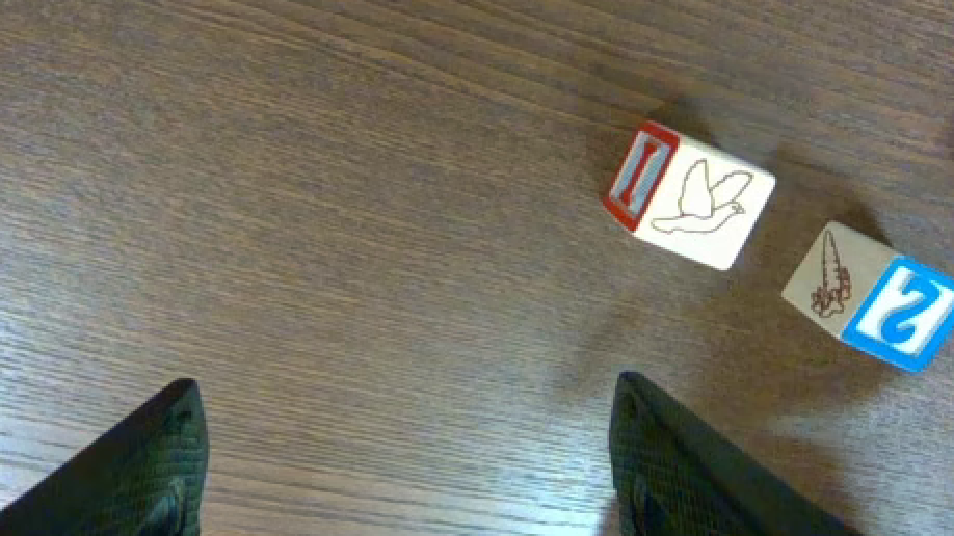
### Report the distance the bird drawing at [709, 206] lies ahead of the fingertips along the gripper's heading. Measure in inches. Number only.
3.5

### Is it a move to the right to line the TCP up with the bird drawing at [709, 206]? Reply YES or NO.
YES.

